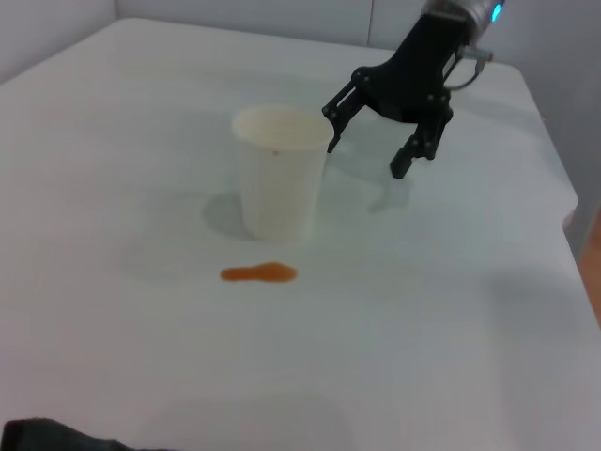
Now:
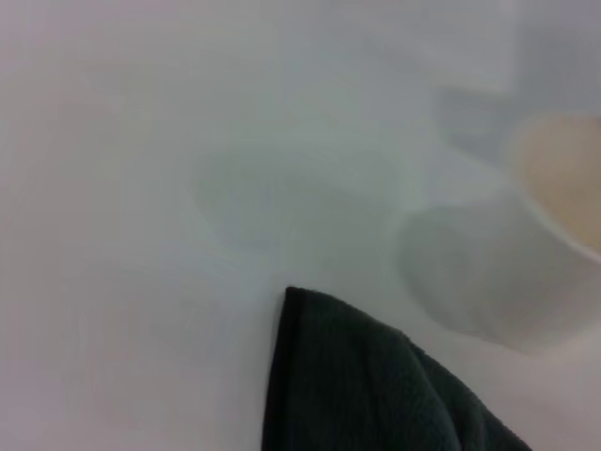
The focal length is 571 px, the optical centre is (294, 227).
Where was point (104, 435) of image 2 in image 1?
[36, 299]
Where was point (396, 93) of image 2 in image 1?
[218, 149]
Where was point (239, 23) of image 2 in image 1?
[115, 128]
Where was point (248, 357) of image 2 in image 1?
[124, 262]
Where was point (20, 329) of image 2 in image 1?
out of view
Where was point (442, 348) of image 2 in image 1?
[244, 248]
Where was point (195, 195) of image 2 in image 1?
[88, 202]
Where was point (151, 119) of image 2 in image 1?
[59, 173]
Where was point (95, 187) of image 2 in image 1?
[24, 204]
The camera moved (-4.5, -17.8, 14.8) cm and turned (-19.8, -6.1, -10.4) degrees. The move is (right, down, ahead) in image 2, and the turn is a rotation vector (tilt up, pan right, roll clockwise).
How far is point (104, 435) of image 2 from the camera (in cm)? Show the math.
Same point in image 1: (36, 299)
Lens distortion: small
With the camera's turn undone = (36, 299) rotated by (19.8, 6.1, 10.4) degrees = (109, 59)
Shift in y = 59 - 435 = -376 px
Pixels from centre = 59 - 227 = -168 px
Depth = (focal length * move down - pixels from centre * move ahead) / shift = (571 * (-17.8) - (-168) * 14.8) / (-376) = (-10163.8 - (-2486.4)) / (-376) = -7677.4 / (-376) = 20.4 cm
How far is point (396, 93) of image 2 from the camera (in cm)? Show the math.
Same point in image 1: (218, 149)
Lens distortion: small
With the camera's turn undone = (218, 149) rotated by (19.8, 6.1, 10.4) degrees = (311, -78)
Shift in y = -78 - 93 = -171 px
Pixels from centre = -78 - 227 = -305 px
Depth = (focal length * move down - pixels from centre * move ahead) / shift = (571 * (-17.8) - (-305) * 14.8) / (-171) = (-10163.8 - (-4514)) / (-171) = -5649.8 / (-171) = 33.0 cm
